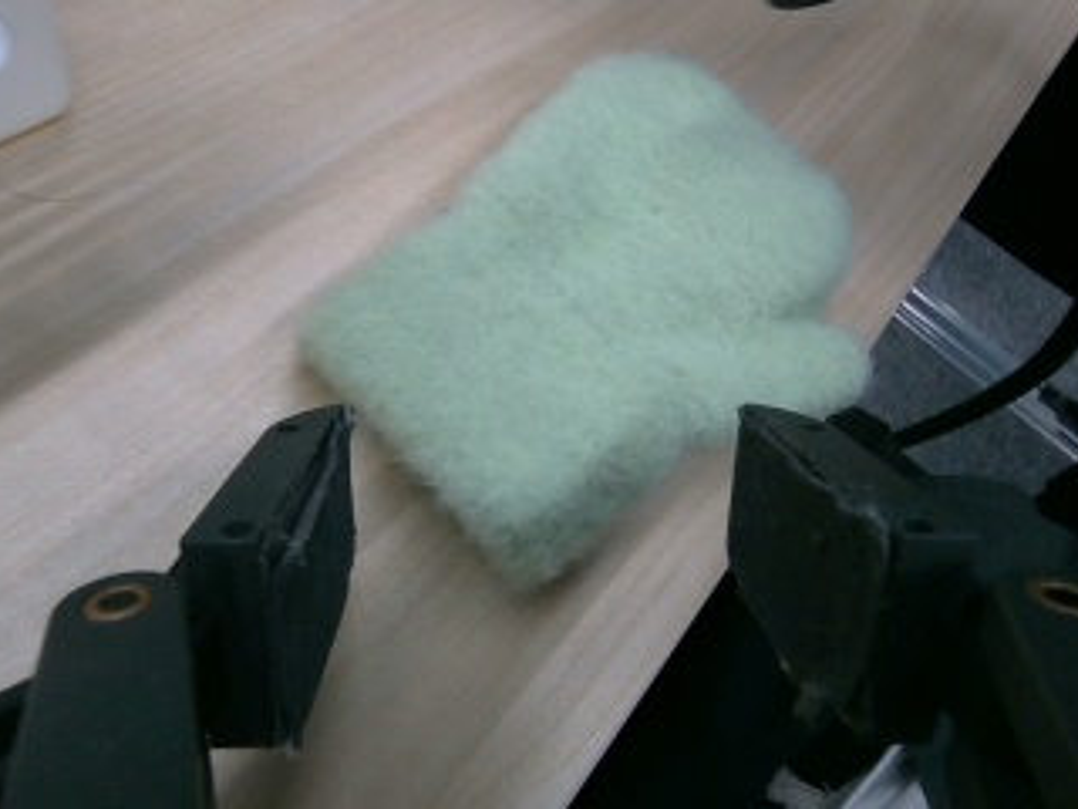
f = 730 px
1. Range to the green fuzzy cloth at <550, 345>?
The green fuzzy cloth at <550, 345> sits about 13.6 cm away.
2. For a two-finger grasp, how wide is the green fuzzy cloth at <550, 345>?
Somewhere near 7.2 cm.
